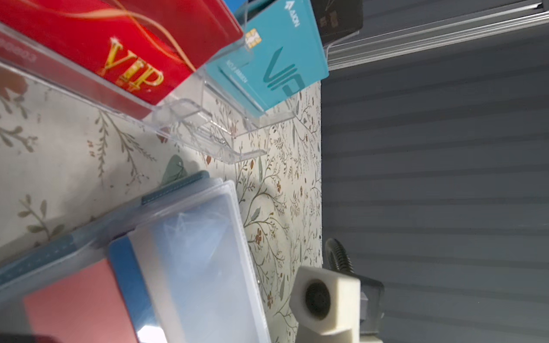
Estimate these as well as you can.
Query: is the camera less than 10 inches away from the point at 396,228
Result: No.
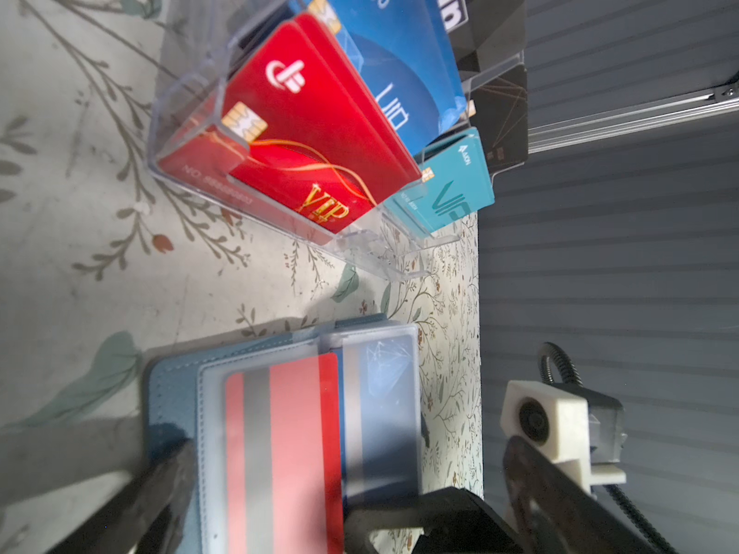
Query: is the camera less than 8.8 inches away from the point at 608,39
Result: No.
